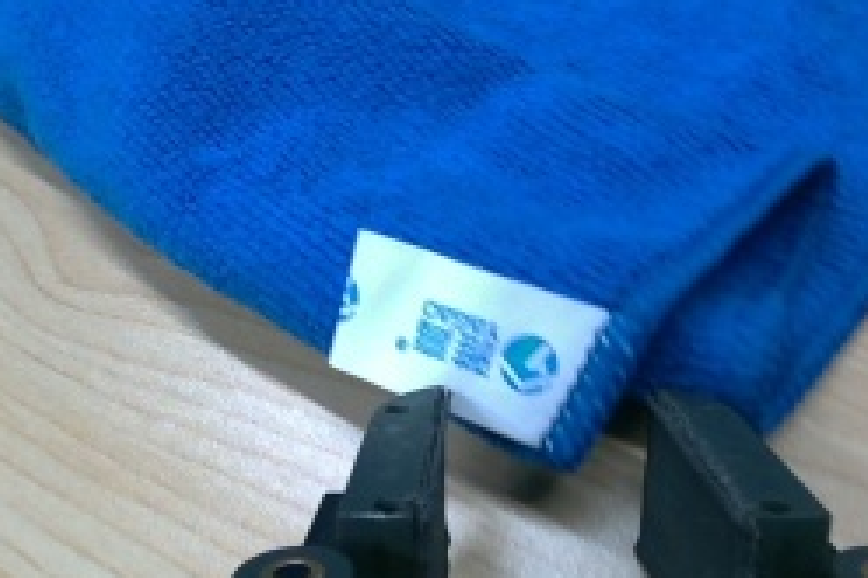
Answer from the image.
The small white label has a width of 0.015 meters.
